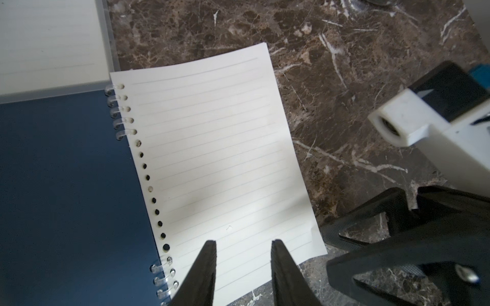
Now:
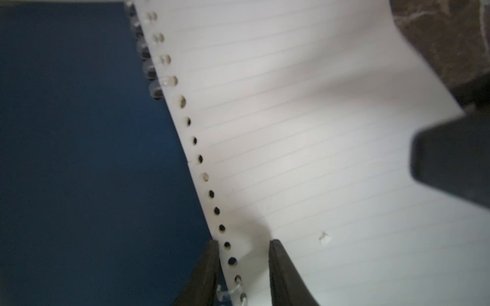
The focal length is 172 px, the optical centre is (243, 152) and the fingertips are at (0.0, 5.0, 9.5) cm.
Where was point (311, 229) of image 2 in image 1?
[221, 223]
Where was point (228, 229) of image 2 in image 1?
[164, 224]
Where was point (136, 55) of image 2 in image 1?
[109, 116]
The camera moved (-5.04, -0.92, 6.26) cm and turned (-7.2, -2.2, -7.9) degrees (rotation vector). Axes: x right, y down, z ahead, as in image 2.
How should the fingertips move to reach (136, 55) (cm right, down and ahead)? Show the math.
In image 1: (109, 116)
Lens distortion: small, but non-square pixels can throw off triangulation
Estimated depth ≈ 8.8 cm
Right of the camera ≈ -5.5 cm
Down from the camera ≈ -4.6 cm
Offset = (right, down, depth) - fingertips = (-5.5, -4.6, 8.8) - (0.0, 5.0, 9.5) = (-5.5, -9.6, -0.7) cm
Would closing now pinch that exact spot? no
